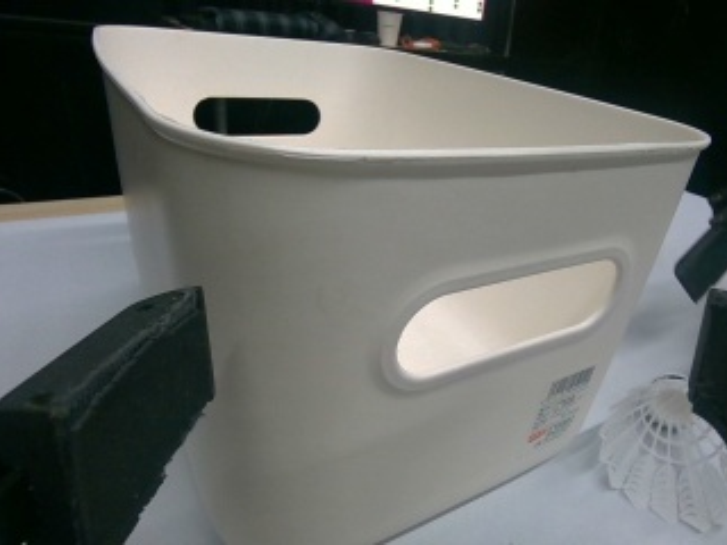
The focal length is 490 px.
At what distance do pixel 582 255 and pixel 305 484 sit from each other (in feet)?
0.36

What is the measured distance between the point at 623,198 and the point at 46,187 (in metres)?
1.87

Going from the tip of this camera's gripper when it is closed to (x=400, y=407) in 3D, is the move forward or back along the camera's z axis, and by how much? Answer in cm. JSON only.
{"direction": "forward", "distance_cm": 3.5}

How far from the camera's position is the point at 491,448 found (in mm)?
190

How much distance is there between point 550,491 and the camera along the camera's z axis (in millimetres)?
210

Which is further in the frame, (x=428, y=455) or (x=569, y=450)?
(x=569, y=450)

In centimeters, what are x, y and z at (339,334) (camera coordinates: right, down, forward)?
(-0.6, 1.5, 12.2)

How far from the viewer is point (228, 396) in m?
0.13

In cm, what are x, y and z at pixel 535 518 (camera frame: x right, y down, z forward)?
(7.1, 10.2, 19.8)

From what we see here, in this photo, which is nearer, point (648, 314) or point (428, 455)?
point (428, 455)

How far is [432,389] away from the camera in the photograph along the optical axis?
0.15 meters

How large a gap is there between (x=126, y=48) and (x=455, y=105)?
18.9cm

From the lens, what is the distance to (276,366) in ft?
0.40

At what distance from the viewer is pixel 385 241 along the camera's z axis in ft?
0.37

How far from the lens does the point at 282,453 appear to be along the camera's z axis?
0.452ft

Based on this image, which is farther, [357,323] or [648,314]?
[648,314]

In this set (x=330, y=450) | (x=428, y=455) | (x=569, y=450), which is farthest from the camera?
(x=569, y=450)

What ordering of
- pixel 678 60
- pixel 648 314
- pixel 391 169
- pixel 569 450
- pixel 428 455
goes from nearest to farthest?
pixel 391 169
pixel 428 455
pixel 569 450
pixel 648 314
pixel 678 60

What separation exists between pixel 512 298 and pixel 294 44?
21.6 cm

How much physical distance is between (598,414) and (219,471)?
0.20m

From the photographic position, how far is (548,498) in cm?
20.7

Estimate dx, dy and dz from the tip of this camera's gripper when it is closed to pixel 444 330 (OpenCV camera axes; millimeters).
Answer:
(32, 30, 201)

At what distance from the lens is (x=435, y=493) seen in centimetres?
18.7

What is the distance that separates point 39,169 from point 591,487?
1.84 metres

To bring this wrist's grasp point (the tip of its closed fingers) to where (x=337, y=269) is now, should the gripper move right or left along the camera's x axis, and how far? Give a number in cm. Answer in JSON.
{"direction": "left", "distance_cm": 2.5}

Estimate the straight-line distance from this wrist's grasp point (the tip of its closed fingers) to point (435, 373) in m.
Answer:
0.04

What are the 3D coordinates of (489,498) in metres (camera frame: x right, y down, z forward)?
(0.054, 0.097, 0.206)
